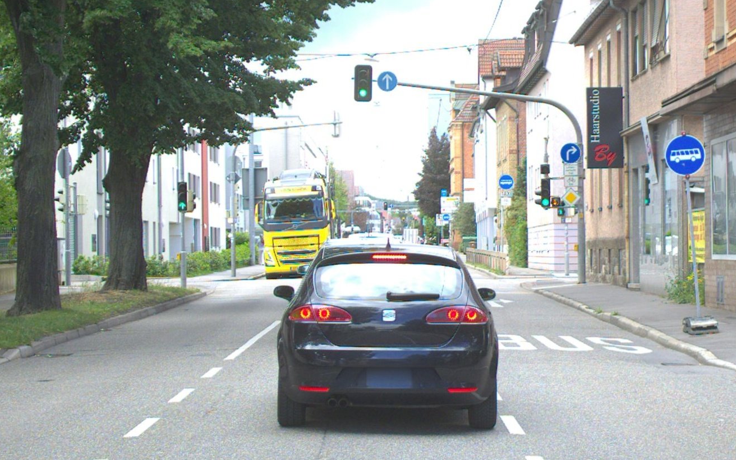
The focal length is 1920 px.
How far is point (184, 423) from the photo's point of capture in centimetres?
1571

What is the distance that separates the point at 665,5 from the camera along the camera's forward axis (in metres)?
43.8

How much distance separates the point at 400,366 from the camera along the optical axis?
559 inches

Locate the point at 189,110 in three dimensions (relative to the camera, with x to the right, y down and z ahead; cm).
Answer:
(-393, -262, 4257)

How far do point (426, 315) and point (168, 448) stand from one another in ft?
6.96

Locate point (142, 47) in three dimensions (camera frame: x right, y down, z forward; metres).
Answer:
(-4.91, -3.95, 42.12)

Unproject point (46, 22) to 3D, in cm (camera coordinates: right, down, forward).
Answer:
(-552, -355, 3326)

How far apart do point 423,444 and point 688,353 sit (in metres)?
13.2

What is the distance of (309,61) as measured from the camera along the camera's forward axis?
48.6 m

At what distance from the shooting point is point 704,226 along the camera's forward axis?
39.5m

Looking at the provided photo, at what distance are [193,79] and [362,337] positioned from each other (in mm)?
28841

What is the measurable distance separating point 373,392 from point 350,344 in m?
0.42

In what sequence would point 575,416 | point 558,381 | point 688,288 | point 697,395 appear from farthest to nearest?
1. point 688,288
2. point 558,381
3. point 697,395
4. point 575,416

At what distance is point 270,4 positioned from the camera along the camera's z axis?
158 ft

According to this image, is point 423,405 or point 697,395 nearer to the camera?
point 423,405

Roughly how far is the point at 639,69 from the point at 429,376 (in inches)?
1434

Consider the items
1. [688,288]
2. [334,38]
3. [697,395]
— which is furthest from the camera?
[334,38]

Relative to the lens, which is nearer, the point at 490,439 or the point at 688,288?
the point at 490,439

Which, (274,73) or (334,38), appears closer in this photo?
(274,73)

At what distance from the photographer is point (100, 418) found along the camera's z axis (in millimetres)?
16544

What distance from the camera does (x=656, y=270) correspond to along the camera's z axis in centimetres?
4674

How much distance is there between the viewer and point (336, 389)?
14280 mm

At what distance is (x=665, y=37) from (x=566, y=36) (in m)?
26.8
